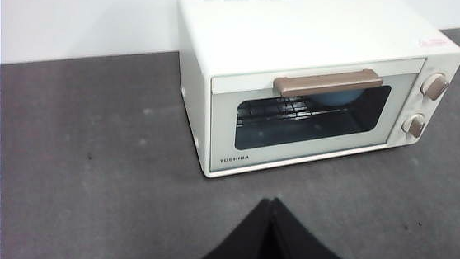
Lateral offset direction of the blue bowl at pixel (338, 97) relative to the TCP: left or right? right
how far till the fingertips are even with the beige handle
I need it in inches. Just the number. 12.6
If the end effector travels 30 inches straight along where it's pointed, does it stop short of the blue bowl? (yes/no) no
